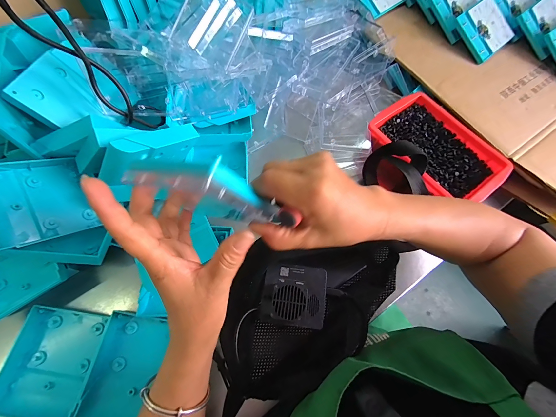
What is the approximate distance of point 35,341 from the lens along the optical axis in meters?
0.32

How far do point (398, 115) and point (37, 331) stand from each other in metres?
0.63

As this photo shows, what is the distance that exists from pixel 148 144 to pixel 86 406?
31.3 centimetres

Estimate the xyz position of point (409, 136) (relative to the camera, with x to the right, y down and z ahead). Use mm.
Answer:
(229, -125, 426)

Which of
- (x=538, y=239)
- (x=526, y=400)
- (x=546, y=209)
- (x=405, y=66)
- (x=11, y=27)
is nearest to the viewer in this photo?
(x=526, y=400)

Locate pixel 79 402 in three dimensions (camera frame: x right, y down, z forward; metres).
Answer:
(-0.228, 0.223, 0.279)

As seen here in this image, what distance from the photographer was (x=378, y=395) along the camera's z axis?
0.746 ft

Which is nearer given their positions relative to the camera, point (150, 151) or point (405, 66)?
point (150, 151)

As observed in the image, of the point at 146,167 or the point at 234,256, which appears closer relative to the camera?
the point at 234,256

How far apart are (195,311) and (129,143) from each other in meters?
0.21

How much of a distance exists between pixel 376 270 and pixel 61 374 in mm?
443

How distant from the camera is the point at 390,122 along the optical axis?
1.404 ft

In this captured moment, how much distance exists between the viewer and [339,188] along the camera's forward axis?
186mm

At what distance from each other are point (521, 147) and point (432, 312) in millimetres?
917

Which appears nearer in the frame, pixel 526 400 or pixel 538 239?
pixel 526 400

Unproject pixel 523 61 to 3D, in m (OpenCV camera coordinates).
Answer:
(0.489, -0.293, 0.486)

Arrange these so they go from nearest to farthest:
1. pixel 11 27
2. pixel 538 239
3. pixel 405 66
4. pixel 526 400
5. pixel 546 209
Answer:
pixel 526 400 < pixel 538 239 < pixel 11 27 < pixel 546 209 < pixel 405 66

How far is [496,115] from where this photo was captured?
428 millimetres

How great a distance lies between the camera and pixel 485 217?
26.0 cm

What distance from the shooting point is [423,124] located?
1.410ft

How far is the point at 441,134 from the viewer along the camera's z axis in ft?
1.39

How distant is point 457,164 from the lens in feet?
1.34

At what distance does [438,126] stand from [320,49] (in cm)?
26.6
